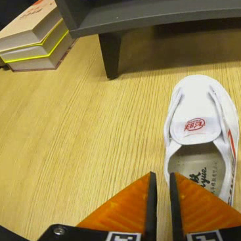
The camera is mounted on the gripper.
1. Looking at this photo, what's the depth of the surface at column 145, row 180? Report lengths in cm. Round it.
About 14 centimeters from the camera.
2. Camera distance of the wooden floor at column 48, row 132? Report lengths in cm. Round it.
It's roughly 34 centimeters from the lens.
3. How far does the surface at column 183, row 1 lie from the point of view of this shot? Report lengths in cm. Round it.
About 24 centimeters.
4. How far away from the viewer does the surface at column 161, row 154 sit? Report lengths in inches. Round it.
10 inches or so.
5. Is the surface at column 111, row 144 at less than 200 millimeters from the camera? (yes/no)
No
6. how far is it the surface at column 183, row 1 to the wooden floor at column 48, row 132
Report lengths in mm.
Just about 302 millimeters.
